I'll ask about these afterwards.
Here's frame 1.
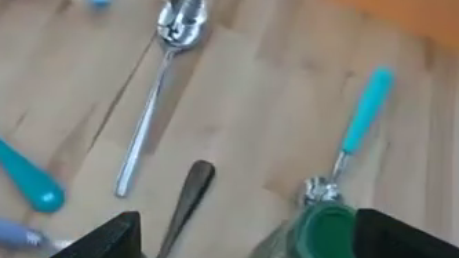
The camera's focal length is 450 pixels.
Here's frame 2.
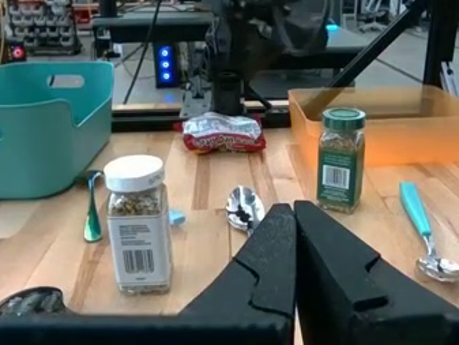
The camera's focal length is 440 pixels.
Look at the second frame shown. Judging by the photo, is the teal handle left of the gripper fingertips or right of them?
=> right
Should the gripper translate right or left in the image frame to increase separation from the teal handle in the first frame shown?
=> left
